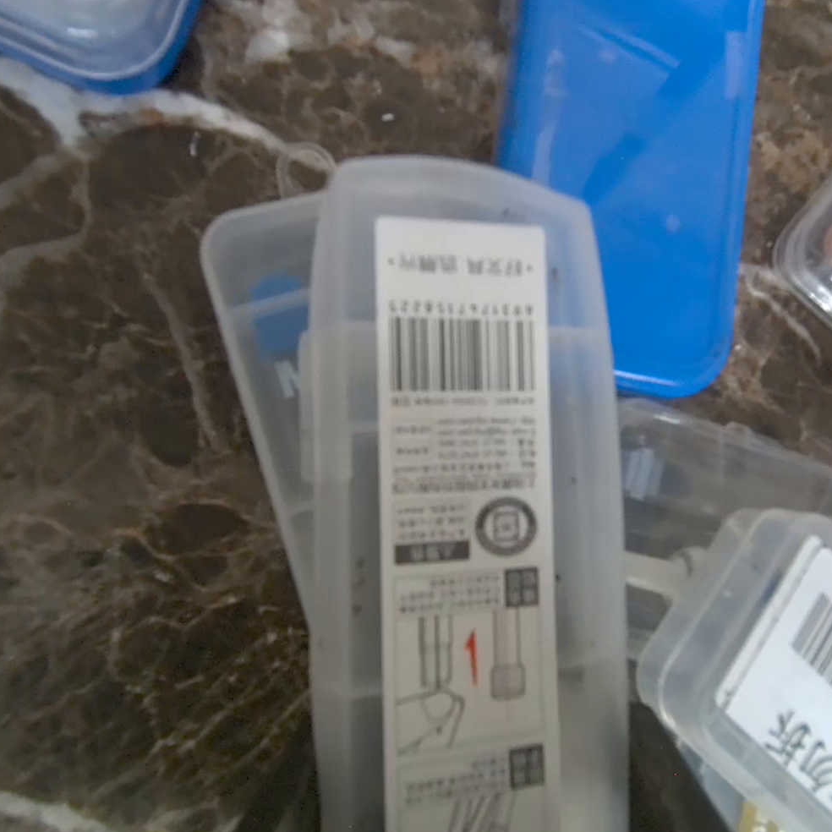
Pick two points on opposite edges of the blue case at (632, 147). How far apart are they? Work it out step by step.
Real size: about 5.0 cm
Opposite edges: (501, 138), (748, 156)
Size in pixels = sqrt((748 - 501)^2 + (156 - 138)^2) = 248 px
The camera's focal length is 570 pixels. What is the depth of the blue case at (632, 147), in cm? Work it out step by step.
Depth = focal length * real size / size in pixels = 570 * 5.0 / 248 = 11.5 cm
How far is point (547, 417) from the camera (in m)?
0.080
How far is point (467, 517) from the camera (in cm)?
7.6
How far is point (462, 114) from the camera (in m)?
0.117
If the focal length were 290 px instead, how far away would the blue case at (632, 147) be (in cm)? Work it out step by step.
Depth = focal length * real size / size in pixels = 290 * 5.0 / 248 = 5.8 cm
